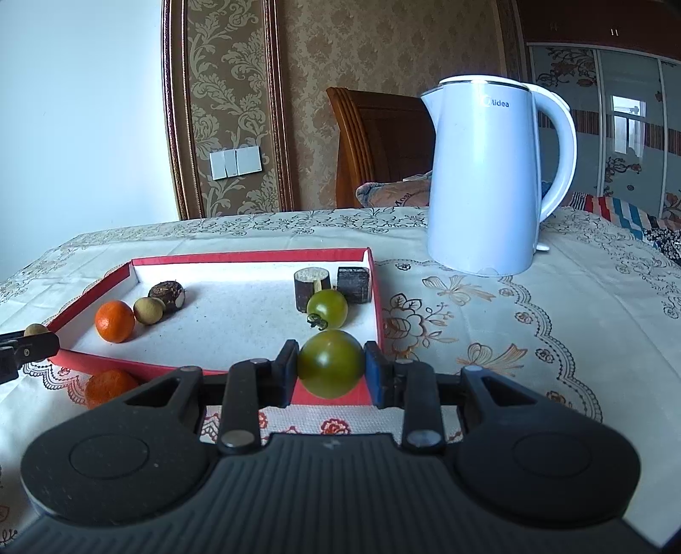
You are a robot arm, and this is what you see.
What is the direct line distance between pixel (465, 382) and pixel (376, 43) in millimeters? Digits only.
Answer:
1572
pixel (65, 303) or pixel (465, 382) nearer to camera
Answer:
pixel (465, 382)
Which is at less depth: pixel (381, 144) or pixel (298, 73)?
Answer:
pixel (298, 73)
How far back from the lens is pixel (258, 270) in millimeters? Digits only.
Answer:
353
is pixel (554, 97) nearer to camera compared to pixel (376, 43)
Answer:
yes
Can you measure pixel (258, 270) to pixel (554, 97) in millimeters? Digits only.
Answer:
420
